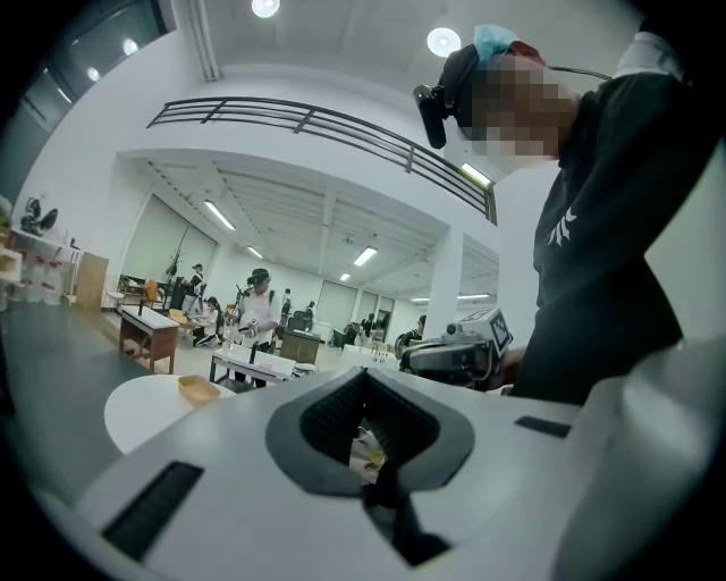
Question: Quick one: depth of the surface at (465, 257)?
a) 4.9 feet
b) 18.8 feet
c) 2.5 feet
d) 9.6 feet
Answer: d) 9.6 feet

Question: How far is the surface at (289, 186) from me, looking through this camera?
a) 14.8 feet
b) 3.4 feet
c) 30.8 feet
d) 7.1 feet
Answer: d) 7.1 feet

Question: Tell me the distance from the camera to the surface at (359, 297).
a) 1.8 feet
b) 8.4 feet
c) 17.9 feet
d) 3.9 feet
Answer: c) 17.9 feet

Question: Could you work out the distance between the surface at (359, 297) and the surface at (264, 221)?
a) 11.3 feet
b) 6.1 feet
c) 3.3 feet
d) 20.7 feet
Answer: a) 11.3 feet

